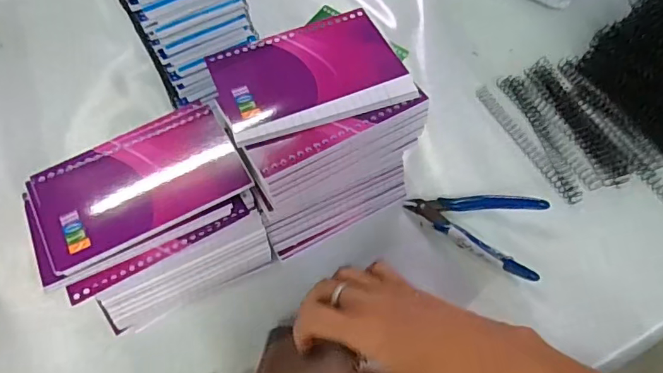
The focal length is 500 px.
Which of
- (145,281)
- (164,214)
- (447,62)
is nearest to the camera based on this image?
(164,214)

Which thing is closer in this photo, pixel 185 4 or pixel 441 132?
pixel 185 4

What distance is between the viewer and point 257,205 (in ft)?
1.224

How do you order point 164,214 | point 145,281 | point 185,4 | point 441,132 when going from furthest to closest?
point 441,132, point 185,4, point 145,281, point 164,214

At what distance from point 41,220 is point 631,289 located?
454mm

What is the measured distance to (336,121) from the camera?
341 mm

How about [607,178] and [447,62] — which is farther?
[447,62]

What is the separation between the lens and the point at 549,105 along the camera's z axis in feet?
1.680

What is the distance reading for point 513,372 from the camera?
290mm

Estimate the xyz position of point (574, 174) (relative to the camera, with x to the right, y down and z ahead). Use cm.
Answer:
(22.8, -1.2, 46.6)

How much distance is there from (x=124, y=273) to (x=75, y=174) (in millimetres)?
77

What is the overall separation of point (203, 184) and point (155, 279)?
0.309ft

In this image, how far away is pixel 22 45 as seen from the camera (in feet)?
1.932

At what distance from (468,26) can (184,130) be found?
39.0cm

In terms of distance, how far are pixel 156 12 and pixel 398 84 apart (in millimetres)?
217

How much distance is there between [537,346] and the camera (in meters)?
0.306

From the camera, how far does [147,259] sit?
1.123 ft

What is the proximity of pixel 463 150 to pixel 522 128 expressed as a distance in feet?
0.216

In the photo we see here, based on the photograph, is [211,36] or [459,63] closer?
[211,36]

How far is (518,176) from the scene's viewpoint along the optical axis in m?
0.470

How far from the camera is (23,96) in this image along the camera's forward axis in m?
0.553

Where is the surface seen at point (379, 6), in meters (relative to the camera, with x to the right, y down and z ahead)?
(0.059, -0.219, 0.603)

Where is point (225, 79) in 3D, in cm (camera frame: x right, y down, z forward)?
(-7.6, -7.7, 35.6)
